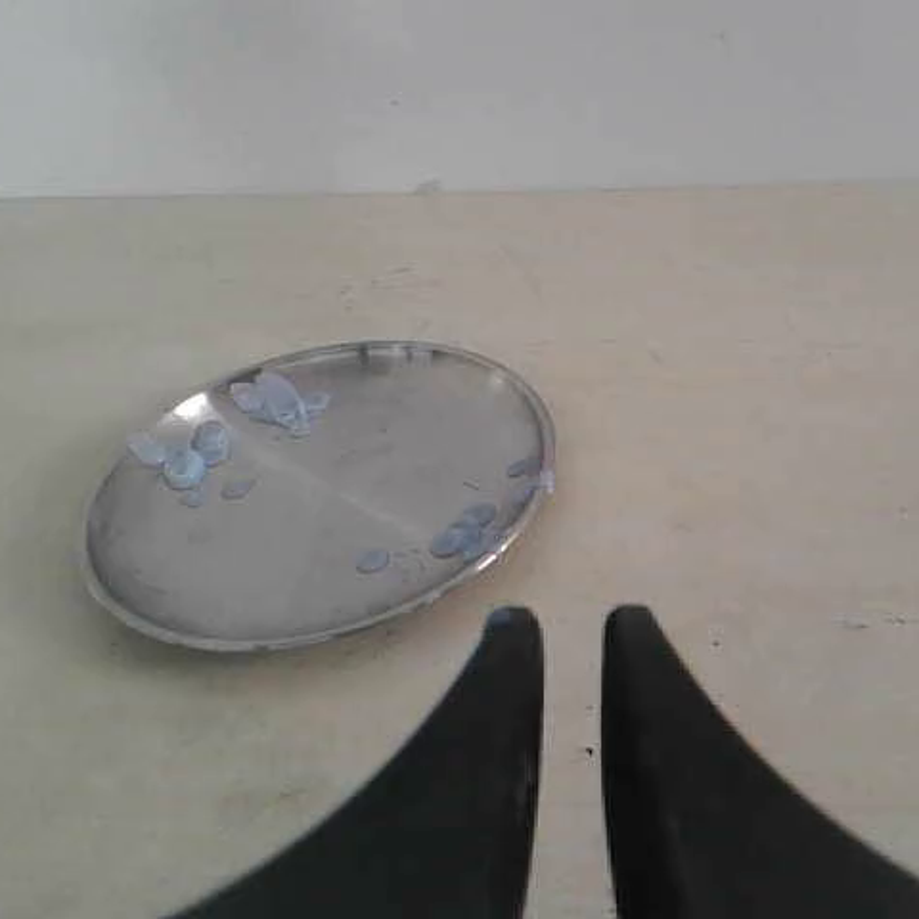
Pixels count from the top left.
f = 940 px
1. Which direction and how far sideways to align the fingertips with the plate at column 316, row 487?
111 millimetres to the left
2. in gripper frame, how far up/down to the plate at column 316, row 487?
99 millimetres down
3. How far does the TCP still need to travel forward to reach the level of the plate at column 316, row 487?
272 millimetres
